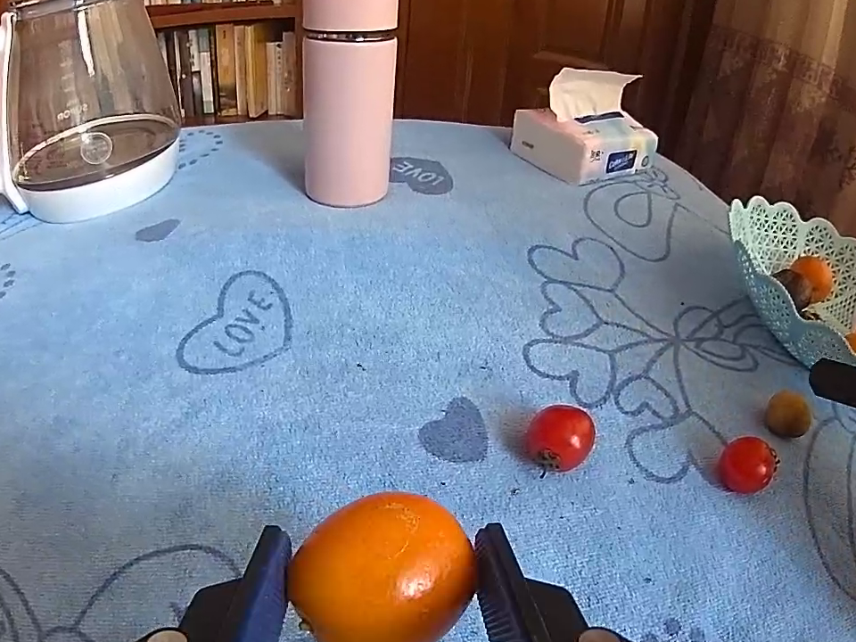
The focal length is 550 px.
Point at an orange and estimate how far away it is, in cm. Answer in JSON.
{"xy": [380, 580], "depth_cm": 10.1}
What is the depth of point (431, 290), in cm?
31.1
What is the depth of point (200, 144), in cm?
46.1
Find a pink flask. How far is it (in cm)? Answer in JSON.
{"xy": [350, 20], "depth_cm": 28.7}
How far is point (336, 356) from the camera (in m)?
0.269
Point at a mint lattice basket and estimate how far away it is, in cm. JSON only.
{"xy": [771, 238], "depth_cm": 36.1}
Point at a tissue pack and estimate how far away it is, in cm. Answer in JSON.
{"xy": [583, 150], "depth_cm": 42.4}
